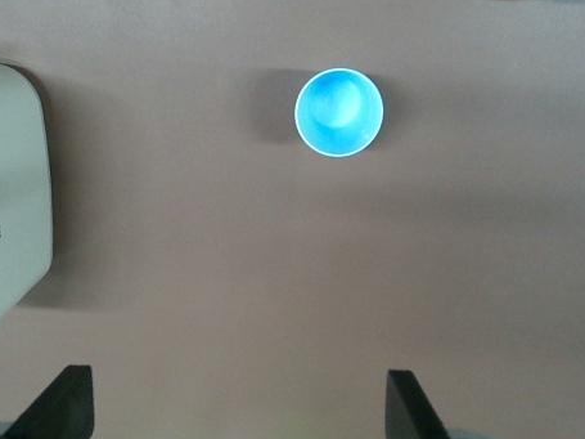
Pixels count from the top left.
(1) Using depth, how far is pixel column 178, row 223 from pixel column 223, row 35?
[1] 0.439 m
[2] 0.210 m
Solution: [2]
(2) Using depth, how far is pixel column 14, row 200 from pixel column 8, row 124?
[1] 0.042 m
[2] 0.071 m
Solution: [2]
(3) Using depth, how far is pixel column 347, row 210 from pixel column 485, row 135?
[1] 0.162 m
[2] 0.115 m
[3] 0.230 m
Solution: [1]
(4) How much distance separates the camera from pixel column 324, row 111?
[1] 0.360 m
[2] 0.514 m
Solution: [2]
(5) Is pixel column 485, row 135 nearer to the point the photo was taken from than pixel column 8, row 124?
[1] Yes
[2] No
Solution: [2]
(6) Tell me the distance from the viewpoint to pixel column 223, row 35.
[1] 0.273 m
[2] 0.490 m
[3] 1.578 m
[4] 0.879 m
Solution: [2]
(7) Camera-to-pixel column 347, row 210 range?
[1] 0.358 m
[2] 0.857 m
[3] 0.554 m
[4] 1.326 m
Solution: [3]
